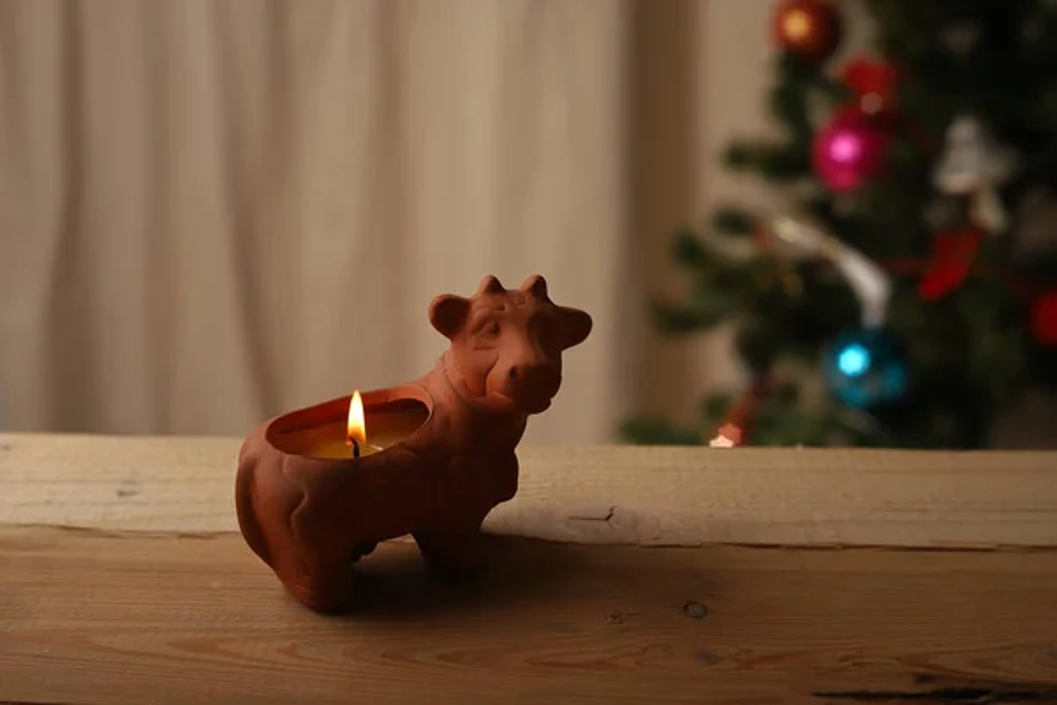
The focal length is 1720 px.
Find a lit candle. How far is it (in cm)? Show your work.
Pixel: (340, 436)
Opposite edges: (280, 445), (406, 434)
Size in pixels = sqrt((406 - 280)^2 + (445 - 434)^2) = 126 px
Actual size: about 5.0 cm
Depth = focal length * actual size / size in pixels = 1720 * 5.0 / 126 = 68.3 cm
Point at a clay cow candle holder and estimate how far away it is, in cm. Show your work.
Pixel: (407, 450)
Opposite edges: (266, 563), (583, 312)
Size in pixels = sqrt((583 - 266)^2 + (563 - 312)^2) = 404 px
Actual size: about 15.4 cm
Depth = focal length * actual size / size in pixels = 1720 * 15.4 / 404 = 65.6 cm
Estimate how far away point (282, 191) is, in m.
1.28
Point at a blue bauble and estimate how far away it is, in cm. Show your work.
Pixel: (865, 369)
Opposite edges: (827, 351), (906, 388)
Size in pixels = sqrt((906 - 827)^2 + (388 - 351)^2) = 87 px
Actual size: about 5.3 cm
Depth = focal length * actual size / size in pixels = 1720 * 5.3 / 87 = 104.8 cm
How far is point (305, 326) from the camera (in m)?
1.31
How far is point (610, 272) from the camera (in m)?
1.30
